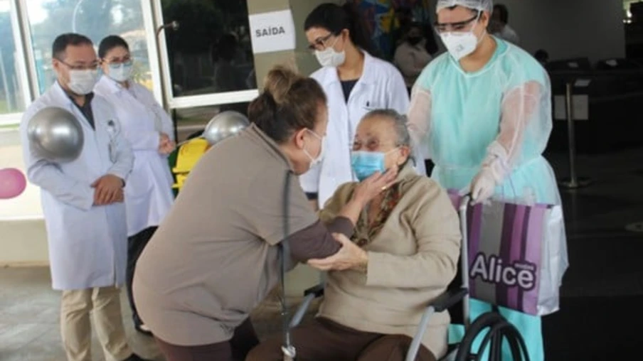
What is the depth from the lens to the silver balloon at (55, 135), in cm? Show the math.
Opposite edges: (55, 106), (55, 163)
Real span across the line of sight ≈ 22.5 cm
Span in pixels = 163 - 106 = 57 px
Focal length ≈ 720 px
Depth = focal length · real span / span in pixels = 720 · 22.5 / 57 = 284.2 cm
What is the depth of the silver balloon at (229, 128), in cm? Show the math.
Opposite edges: (203, 137), (245, 115)
Real span across the line of sight ≈ 23.6 cm
Span in pixels = √((245 - 203)² + (137 - 115)²) = 47 px
Depth = focal length · real span / span in pixels = 720 · 23.6 / 47 = 361.5 cm
